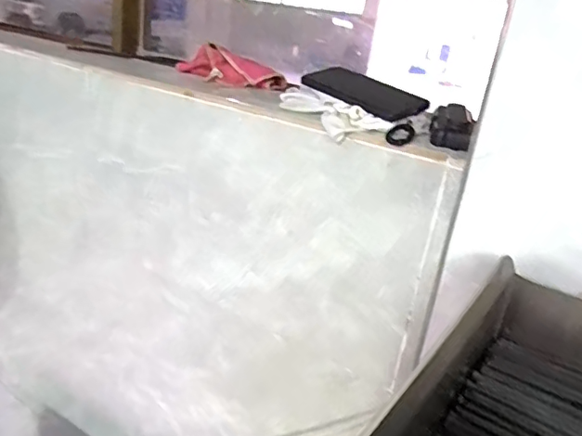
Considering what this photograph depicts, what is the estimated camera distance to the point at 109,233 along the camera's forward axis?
958 millimetres

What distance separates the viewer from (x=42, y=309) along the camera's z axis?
43.01 inches

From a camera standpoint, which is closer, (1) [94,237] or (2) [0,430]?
(1) [94,237]

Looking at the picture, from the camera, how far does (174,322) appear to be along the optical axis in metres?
0.874

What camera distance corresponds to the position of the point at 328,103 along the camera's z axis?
651 millimetres

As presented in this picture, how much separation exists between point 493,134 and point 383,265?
0.235 metres

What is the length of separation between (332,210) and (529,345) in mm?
283

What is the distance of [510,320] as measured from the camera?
44.8cm

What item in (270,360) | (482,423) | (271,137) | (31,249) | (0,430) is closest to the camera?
(482,423)

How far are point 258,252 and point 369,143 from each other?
22.8 centimetres

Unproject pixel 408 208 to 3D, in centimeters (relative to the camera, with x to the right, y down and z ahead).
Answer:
(13.3, -1.1, 59.3)

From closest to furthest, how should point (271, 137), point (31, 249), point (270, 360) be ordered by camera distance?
point (271, 137), point (270, 360), point (31, 249)

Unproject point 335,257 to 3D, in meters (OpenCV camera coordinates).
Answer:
(0.056, 0.050, 0.665)

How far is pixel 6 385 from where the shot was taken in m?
1.189

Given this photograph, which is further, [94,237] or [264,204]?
[94,237]

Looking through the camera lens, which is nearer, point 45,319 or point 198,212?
point 198,212

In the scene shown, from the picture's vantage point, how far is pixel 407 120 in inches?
23.77

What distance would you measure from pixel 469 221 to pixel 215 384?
20.69 inches

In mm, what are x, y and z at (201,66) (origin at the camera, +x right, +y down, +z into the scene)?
(-137, -233, 806)

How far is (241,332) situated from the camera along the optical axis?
0.776m

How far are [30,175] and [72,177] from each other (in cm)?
12.3

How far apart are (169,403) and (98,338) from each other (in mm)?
208

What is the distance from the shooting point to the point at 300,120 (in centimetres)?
64.9
